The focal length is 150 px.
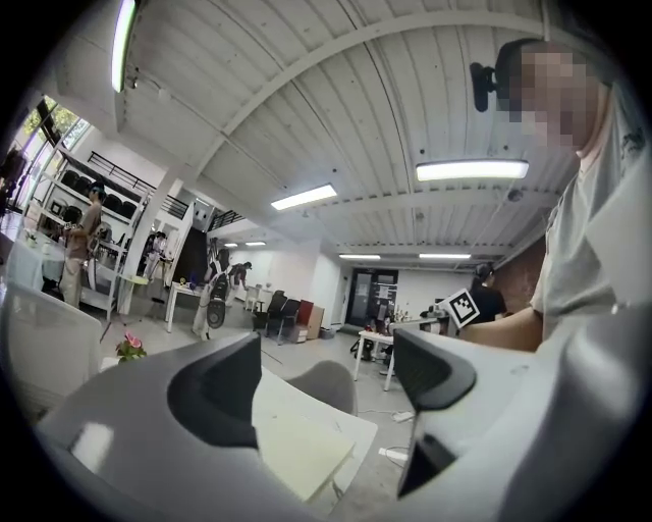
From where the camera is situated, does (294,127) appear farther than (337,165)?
No

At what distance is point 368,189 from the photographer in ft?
7.488

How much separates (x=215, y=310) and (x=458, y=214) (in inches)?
173.11

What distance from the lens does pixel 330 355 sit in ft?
9.667

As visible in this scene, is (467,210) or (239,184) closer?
(467,210)

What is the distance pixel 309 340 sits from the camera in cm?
375.4

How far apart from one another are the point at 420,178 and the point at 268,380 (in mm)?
2061

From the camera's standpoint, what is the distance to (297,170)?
7.065ft

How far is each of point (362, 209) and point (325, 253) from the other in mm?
2323

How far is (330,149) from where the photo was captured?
5.569ft

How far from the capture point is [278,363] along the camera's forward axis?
2068mm

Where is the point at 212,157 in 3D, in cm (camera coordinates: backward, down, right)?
(-193.5, -172.3, -199.8)

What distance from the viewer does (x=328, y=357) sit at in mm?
2793

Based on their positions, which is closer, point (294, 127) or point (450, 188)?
point (294, 127)

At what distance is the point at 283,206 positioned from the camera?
2.432m

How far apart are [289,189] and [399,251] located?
3.139 m

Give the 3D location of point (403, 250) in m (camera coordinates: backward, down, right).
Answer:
(-3.897, -0.231, 1.989)
